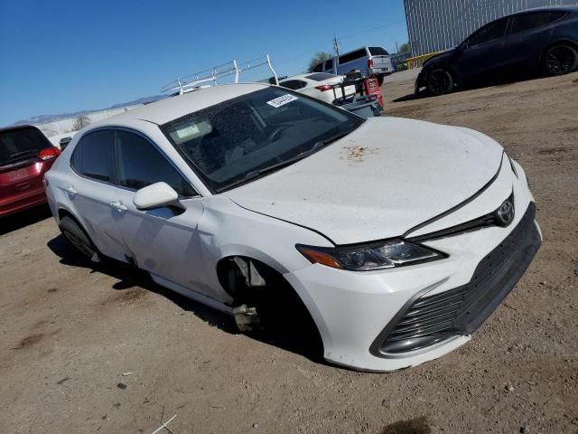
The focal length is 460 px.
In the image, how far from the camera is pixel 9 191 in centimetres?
687

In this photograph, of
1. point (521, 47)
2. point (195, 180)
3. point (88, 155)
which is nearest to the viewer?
point (195, 180)

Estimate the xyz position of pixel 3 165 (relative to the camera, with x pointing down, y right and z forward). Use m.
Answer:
(-0.77, -4.25, 6.84)

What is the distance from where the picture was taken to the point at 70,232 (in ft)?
14.6

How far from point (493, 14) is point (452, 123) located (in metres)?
26.8

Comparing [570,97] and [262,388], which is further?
[570,97]

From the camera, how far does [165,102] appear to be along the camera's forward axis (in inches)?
146

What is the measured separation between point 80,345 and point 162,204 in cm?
145

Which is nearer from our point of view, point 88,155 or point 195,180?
point 195,180

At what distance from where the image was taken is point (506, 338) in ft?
7.89

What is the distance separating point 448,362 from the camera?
2354 mm

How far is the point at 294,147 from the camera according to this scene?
121 inches

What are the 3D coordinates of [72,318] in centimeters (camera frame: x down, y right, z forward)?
(87, -184, 392)

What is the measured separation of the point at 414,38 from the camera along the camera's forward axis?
34094mm

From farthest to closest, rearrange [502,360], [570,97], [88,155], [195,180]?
[570,97] > [88,155] > [195,180] > [502,360]

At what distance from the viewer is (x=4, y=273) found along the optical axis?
5543mm

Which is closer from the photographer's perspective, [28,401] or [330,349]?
[330,349]

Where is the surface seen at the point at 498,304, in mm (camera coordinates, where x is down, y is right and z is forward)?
(434, 1046, 2293)

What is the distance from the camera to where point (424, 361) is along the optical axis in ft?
7.19

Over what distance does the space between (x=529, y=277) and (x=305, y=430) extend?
1.71 m

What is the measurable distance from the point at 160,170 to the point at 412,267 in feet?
5.93

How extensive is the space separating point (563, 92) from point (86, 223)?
7.87 meters

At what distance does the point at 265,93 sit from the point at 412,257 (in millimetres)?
2155
